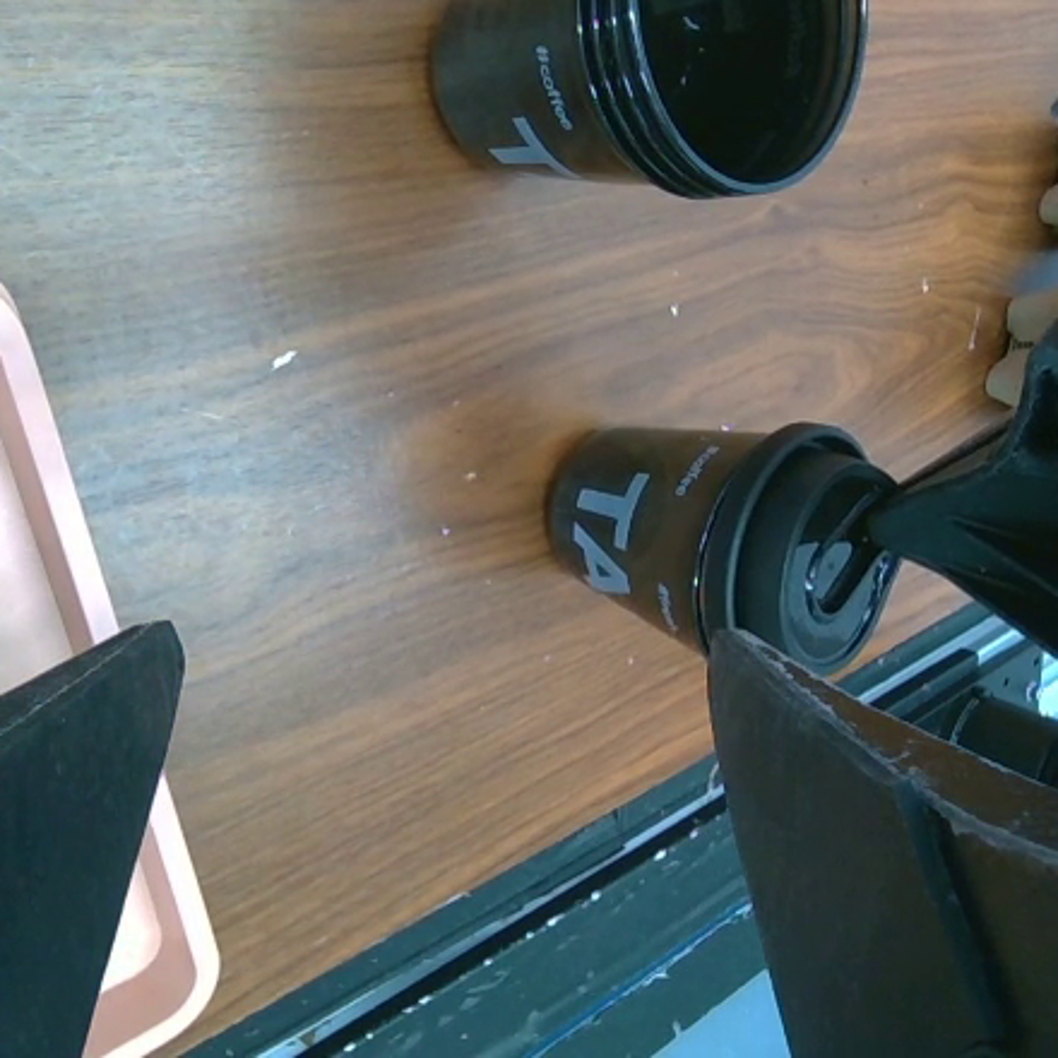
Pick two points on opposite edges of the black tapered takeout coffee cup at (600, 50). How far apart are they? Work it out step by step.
Real size ≈ 12.7 cm
Edge pixels: (434, 50), (862, 50)
Size in pixels = 862 − 434 = 428 px
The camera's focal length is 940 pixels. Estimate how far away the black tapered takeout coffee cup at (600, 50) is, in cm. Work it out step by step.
Distance from the camera = focal length × real size / size in pixels = 940 × 12.7 / 428 = 27.9 cm
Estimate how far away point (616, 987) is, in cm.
44.9
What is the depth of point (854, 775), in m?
0.091
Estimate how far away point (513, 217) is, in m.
0.335
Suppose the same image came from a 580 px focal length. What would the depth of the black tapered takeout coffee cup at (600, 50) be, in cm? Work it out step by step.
Distance from the camera = focal length × real size / size in pixels = 580 × 12.7 / 428 = 17.2 cm
